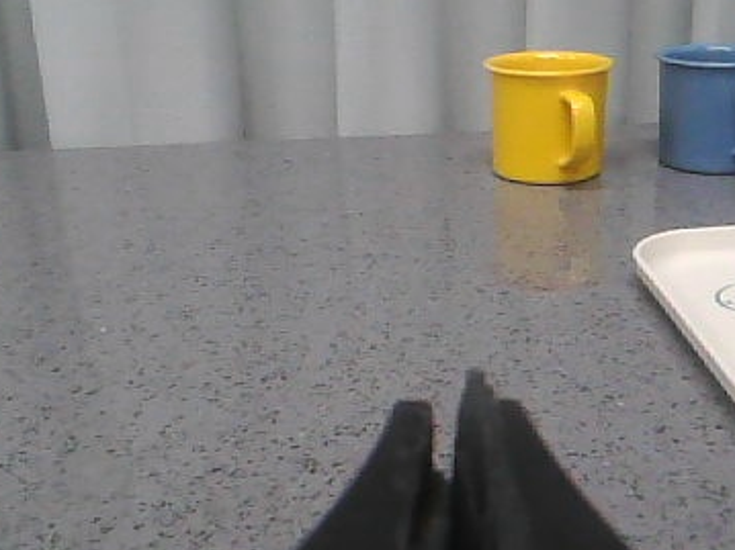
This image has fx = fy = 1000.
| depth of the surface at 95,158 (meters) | 0.705 |
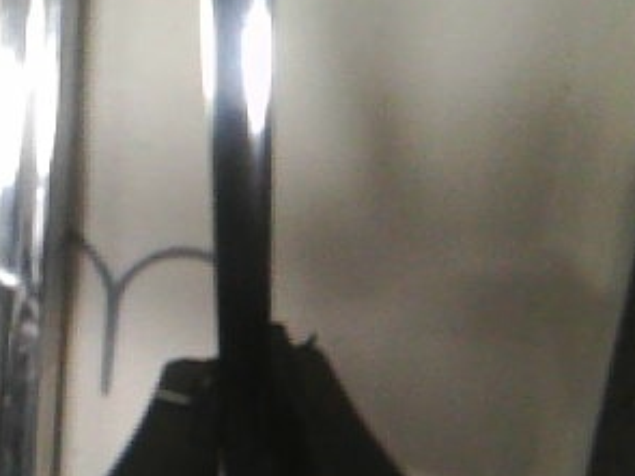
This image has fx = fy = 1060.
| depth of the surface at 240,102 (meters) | 0.095 |
